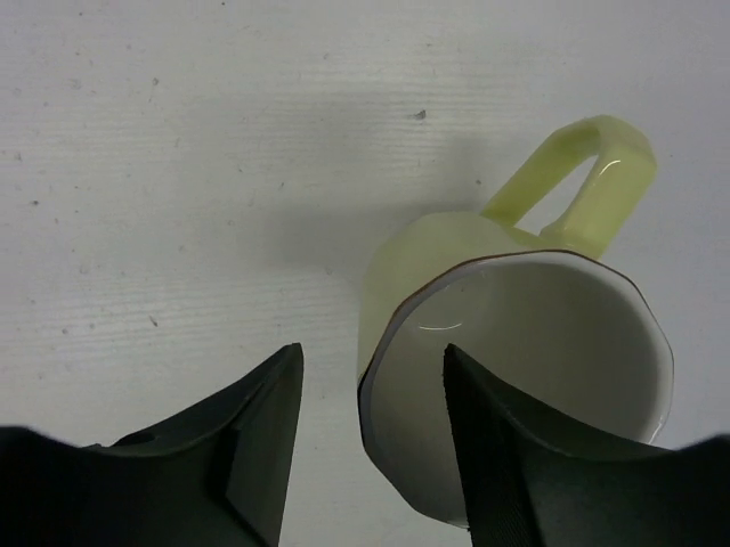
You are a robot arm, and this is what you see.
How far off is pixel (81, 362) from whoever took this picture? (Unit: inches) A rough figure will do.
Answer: ~9 inches
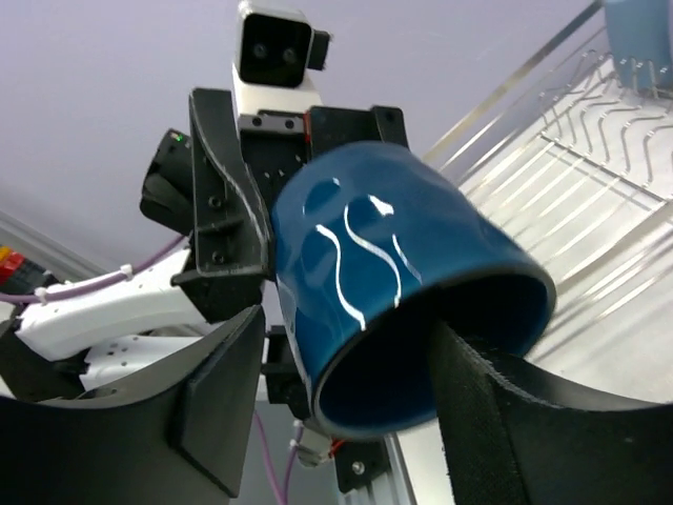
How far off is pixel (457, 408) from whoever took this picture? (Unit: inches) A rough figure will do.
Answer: ~4 inches
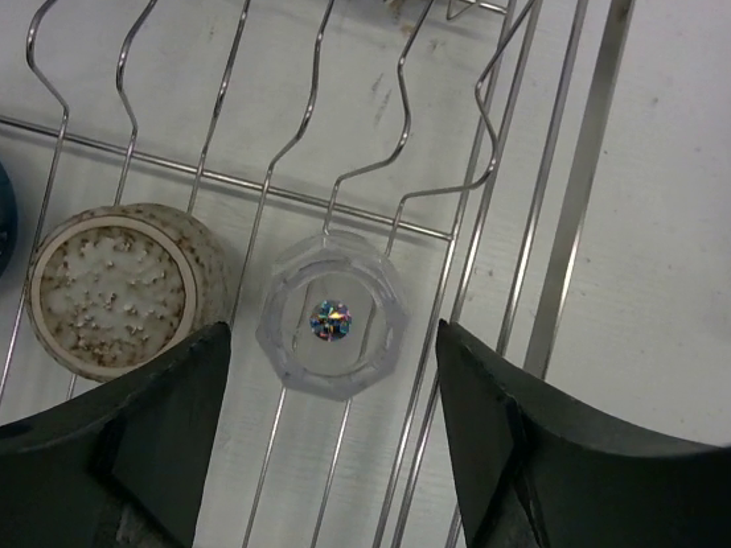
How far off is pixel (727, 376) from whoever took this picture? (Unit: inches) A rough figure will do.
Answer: ~11 inches
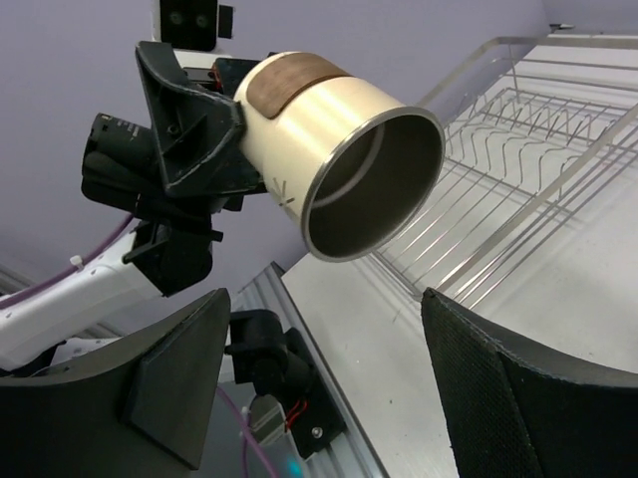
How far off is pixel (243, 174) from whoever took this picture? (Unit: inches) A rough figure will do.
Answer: ~10 inches
